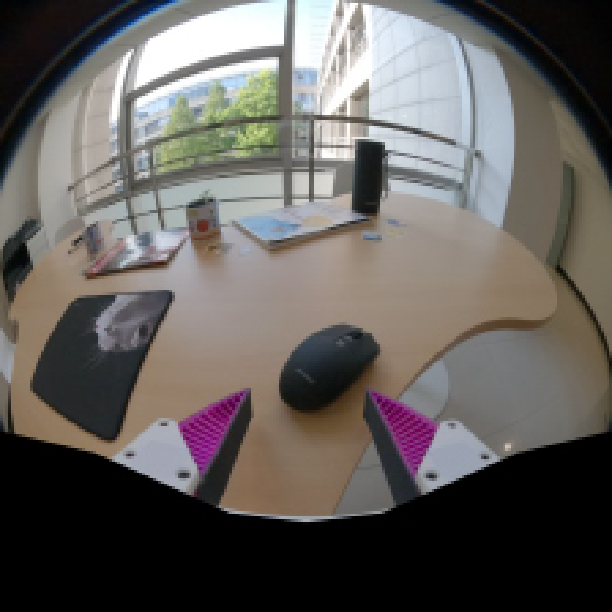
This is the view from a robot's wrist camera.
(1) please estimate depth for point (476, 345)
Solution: 1269 mm
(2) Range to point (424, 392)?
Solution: 1020 mm
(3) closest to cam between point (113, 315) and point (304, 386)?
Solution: point (304, 386)
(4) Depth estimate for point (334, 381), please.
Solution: 193 mm
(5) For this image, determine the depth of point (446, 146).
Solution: 1403 mm
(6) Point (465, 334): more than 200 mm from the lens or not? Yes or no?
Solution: yes
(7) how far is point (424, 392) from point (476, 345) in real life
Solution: 620 mm
